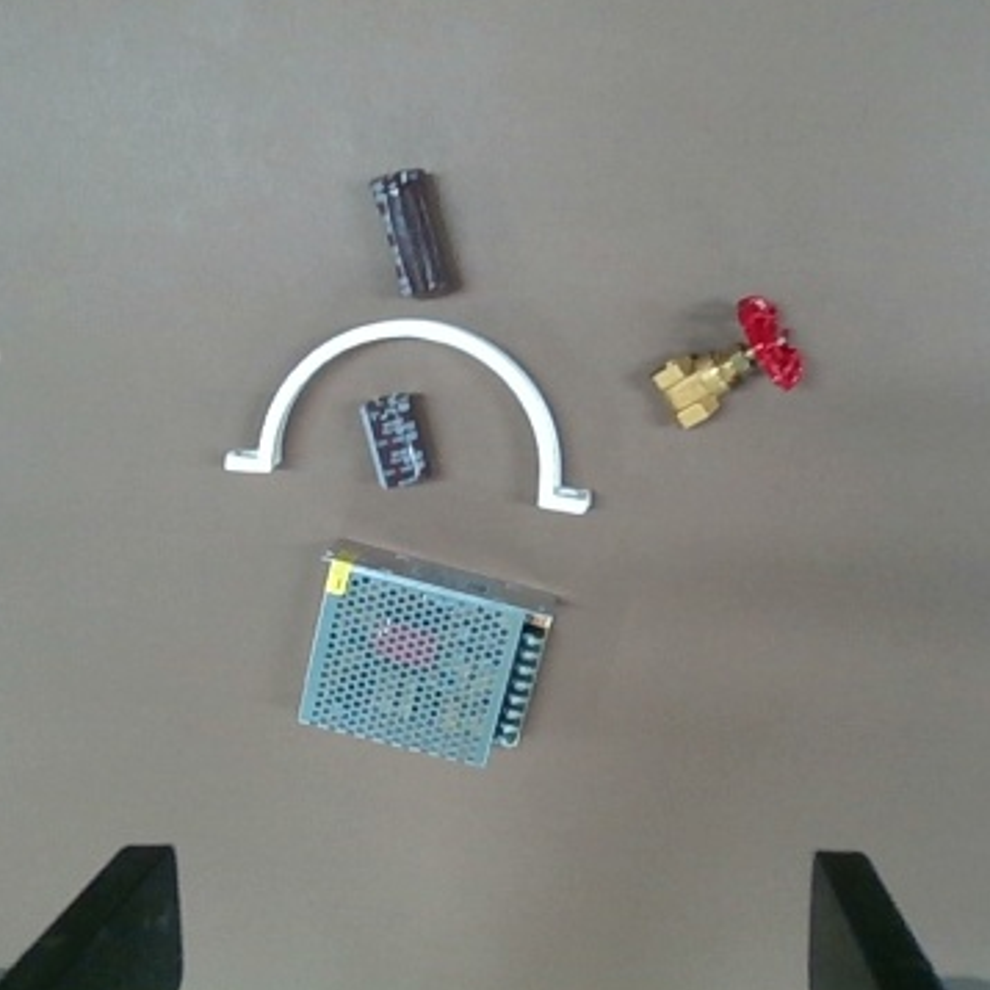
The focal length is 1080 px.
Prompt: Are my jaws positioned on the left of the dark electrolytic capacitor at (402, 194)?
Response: no

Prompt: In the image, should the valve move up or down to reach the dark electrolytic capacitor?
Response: up

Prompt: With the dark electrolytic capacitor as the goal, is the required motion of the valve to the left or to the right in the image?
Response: left

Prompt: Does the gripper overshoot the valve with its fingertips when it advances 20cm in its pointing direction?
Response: no

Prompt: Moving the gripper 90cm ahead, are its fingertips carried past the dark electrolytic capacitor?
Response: yes

